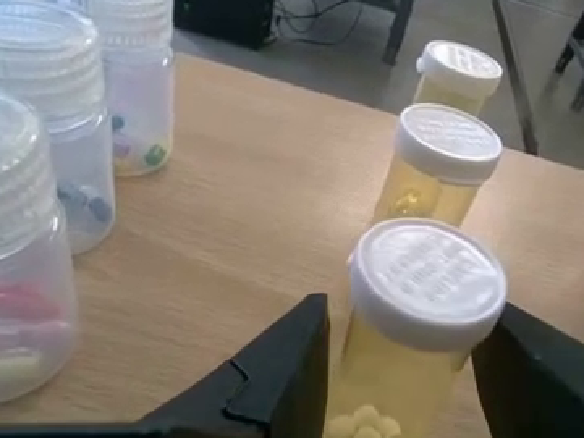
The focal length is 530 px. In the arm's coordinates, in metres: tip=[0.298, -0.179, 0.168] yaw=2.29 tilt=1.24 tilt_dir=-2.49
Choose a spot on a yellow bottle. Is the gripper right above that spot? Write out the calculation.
Yellow bottle: at (408, 356)
Spot straight below the gripper: (408, 312)
Gap right in the image ≈ -0.006 m
Gap up in the image ≈ -0.024 m
Image right, in the arm's axes = (cos(yaw), sin(yaw)) = (cos(2.29), sin(2.29)) = (-0.659, 0.752)
Image up, in the arm's axes = (-sin(yaw), cos(yaw)) = (-0.752, -0.659)
Move = gap right × image right + gap up × image up = -0.006 × (-0.659, 0.752) + (-0.024) × (-0.752, -0.659) = (0.022, 0.011) m
Goal = tip + move = (0.298, -0.179) + (0.022, 0.011) = (0.320, -0.168) m
Distance to move = √(0.022² + 0.011²) = 0.025 m
Lined up (within 0.02 m)? 0.025 ≥ 0.02, so no
